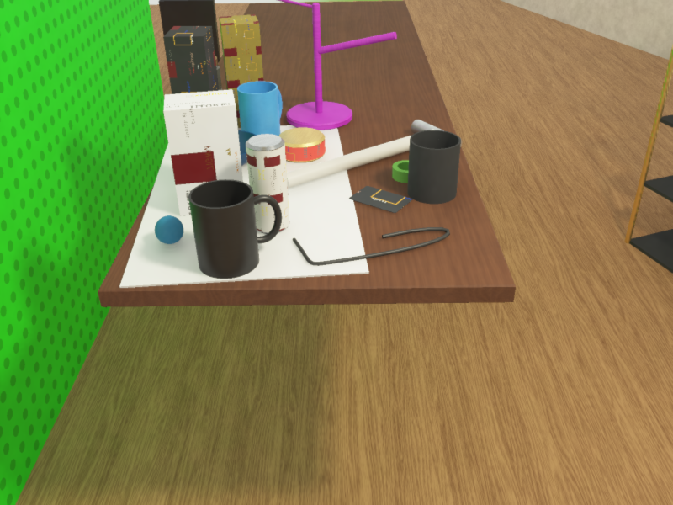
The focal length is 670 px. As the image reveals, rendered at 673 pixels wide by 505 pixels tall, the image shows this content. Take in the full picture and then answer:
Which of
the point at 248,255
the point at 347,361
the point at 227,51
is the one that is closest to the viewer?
the point at 248,255

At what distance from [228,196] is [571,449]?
974mm

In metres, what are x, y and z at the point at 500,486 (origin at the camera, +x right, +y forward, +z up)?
(0.329, 1.351, -0.471)

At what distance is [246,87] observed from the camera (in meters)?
1.21

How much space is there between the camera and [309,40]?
73.47 inches

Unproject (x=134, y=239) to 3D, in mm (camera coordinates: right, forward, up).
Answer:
(-289, 960, 19)

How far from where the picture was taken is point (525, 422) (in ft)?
4.91

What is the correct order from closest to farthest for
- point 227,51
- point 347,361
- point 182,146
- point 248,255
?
point 248,255 < point 182,146 < point 227,51 < point 347,361

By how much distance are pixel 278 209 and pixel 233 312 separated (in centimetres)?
102.4

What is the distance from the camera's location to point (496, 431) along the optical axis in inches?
58.13

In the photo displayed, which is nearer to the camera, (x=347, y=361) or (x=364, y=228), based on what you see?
(x=364, y=228)

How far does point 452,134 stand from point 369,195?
0.16m

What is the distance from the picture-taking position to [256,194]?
929 millimetres

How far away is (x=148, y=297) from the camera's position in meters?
0.86

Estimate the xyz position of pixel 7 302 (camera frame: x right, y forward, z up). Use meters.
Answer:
(-0.644, 1.313, -0.098)

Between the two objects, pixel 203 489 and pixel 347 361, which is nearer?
pixel 203 489

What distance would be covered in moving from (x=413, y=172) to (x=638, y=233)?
144.6 cm

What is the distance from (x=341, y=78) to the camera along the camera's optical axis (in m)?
1.57

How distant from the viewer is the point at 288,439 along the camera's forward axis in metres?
1.47

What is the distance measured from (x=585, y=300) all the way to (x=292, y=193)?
44.76 inches

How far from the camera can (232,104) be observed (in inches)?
36.94

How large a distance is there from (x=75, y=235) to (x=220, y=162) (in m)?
0.83
